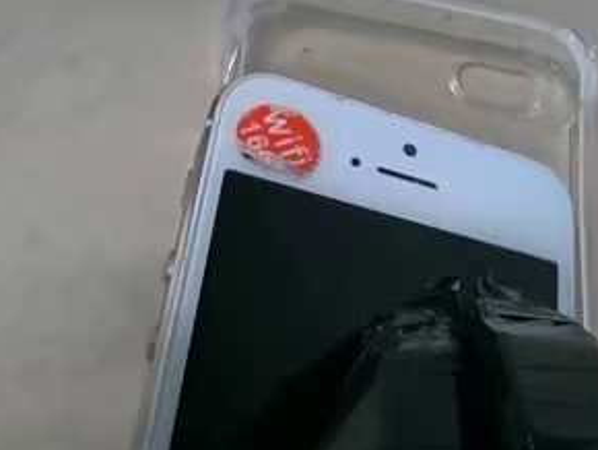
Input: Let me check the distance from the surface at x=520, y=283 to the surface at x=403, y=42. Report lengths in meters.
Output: approximately 0.043 m
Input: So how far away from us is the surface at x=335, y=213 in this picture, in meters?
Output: approximately 0.110 m
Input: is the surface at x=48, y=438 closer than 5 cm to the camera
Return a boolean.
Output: false
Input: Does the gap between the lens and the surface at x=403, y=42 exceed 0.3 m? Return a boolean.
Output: false
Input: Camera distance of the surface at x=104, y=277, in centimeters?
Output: approximately 10.7 cm
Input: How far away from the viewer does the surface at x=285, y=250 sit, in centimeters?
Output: approximately 10.5 cm
